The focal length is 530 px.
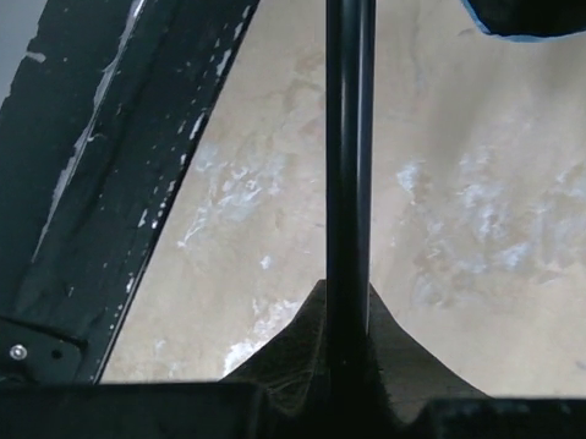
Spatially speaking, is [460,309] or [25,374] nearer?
[25,374]

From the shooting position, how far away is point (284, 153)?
36.8 centimetres

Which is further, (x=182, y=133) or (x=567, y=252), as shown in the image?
(x=567, y=252)

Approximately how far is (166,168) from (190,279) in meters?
0.076

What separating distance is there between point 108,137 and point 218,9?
0.360 ft

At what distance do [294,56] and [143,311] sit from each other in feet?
0.653

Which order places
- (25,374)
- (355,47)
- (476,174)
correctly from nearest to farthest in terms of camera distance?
(355,47) → (25,374) → (476,174)

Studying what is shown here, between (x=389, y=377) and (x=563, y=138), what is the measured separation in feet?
1.187

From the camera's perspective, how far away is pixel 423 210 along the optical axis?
0.377 meters

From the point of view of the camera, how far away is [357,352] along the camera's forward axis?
101 mm

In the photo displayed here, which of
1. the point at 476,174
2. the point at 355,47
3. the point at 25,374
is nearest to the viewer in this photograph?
the point at 355,47

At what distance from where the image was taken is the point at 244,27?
36.0 cm

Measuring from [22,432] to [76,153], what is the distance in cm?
34.3

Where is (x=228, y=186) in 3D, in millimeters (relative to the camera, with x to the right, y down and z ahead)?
(-43, -22, 367)

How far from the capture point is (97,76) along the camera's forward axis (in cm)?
35.0

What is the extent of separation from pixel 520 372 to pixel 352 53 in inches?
14.85

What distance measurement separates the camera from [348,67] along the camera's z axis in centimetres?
8.4

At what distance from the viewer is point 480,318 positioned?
38.5 cm

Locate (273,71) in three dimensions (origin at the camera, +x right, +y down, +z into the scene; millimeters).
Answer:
(-12, -100, 365)

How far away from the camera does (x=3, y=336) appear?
1.157 ft

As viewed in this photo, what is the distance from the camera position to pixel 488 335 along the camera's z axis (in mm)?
386

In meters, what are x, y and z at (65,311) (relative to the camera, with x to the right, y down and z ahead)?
(-0.145, 0.059, 0.358)
